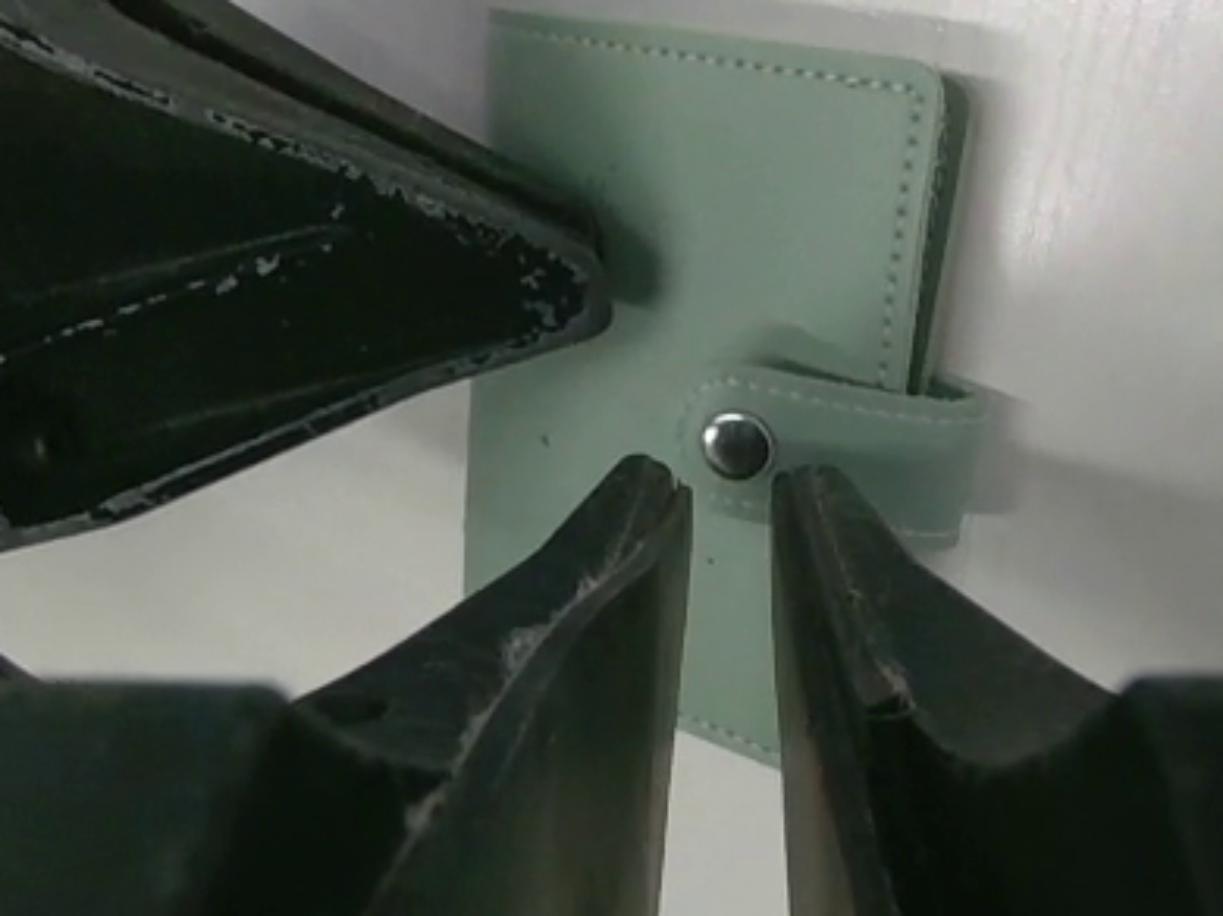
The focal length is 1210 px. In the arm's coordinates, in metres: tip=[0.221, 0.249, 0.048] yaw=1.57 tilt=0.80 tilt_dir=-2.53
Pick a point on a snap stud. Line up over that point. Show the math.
Snap stud: pixel (741, 443)
Spot straight below the gripper: (821, 428)
Offset right in the picture ≈ -0.011 m
Offset up in the picture ≈ -0.003 m
Picture right, in the arm's axes = (cos(yaw), sin(yaw)) = (cos(1.57), sin(1.57)) = (0.001, 1.000)
Picture up, in the arm's axes = (-sin(yaw), cos(yaw)) = (-1.000, 0.001)
Move = offset right * picture right + offset up * picture up = -0.011 * (0.001, 1.000) + (-0.003) * (-1.000, 0.001) = (0.003, -0.011) m
New position = tip + move = (0.221, 0.249) + (0.003, -0.011) = (0.224, 0.238) m
Distance to move = sqrt(0.003^2 + (-0.011)^2) = 0.011 m
Lined up before the move (within 0.02 m)? 0.011 < 0.02, so yes
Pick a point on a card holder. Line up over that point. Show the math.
Card holder: pixel (729, 186)
Spot straight below the gripper: (821, 428)
Offset right in the picture ≈ -0.018 m
Offset up in the picture ≈ 0.032 m
Picture right, in the arm's axes = (cos(yaw), sin(yaw)) = (cos(1.57), sin(1.57)) = (0.001, 1.000)
Picture up, in the arm's axes = (-sin(yaw), cos(yaw)) = (-1.000, 0.001)
Move = offset right * picture right + offset up * picture up = -0.018 * (0.001, 1.000) + 0.032 * (-1.000, 0.001) = (-0.032, -0.018) m
New position = tip + move = (0.221, 0.249) + (-0.032, -0.018) = (0.189, 0.231) m
Distance to move = sqrt((-0.032)^2 + (-0.018)^2) = 0.037 m
Lined up before the move (within 0.02 m)? 0.037 >= 0.02, so no
